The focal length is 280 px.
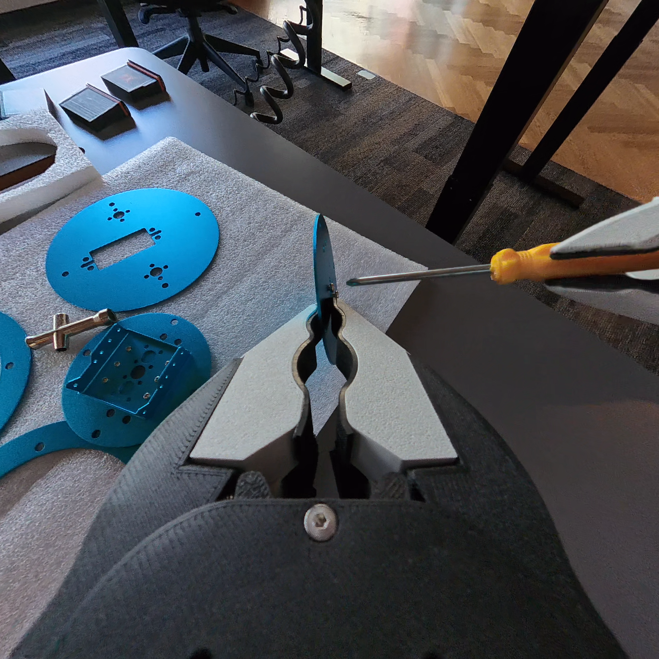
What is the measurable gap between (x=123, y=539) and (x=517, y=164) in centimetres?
185.5

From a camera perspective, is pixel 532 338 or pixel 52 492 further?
pixel 532 338

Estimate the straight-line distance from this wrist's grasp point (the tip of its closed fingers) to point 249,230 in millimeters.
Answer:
113

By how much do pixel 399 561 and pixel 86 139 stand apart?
39.9cm

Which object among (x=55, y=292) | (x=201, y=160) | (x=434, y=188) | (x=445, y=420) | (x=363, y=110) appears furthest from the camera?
(x=363, y=110)

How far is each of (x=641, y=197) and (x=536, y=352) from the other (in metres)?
1.97

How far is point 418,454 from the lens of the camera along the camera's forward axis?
65 mm

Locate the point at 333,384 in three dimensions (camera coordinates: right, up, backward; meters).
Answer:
(0.002, -0.034, -0.169)

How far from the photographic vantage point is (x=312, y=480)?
147 mm

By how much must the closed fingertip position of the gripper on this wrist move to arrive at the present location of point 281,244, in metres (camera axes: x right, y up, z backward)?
(-0.037, 0.052, -0.064)

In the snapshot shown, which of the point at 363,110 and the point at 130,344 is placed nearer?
the point at 130,344

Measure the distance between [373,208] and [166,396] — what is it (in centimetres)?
21.2

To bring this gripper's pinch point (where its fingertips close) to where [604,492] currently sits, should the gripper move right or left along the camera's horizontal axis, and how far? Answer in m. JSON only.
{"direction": "right", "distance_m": 0.151}

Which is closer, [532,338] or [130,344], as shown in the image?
[130,344]

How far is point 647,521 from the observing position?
5.75 inches

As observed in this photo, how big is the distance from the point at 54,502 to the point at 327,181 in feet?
0.94

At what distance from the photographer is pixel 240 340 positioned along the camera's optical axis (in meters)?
0.18

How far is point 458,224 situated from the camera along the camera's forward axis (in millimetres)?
630

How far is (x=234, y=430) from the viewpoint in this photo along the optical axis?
7.1cm

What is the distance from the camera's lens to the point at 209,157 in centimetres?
25.9

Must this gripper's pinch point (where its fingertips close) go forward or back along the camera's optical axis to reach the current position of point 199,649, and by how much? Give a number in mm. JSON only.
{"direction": "back", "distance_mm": 115}

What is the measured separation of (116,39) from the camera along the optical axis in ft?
3.46

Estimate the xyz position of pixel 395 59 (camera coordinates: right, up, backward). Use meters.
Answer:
(0.454, 1.863, -1.908)

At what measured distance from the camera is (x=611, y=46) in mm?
972

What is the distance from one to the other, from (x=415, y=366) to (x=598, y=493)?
15.4cm

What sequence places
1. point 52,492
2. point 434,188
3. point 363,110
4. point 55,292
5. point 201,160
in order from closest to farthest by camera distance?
point 52,492 → point 55,292 → point 201,160 → point 434,188 → point 363,110

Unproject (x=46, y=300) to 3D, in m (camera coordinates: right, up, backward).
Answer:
(-0.189, 0.019, -0.185)
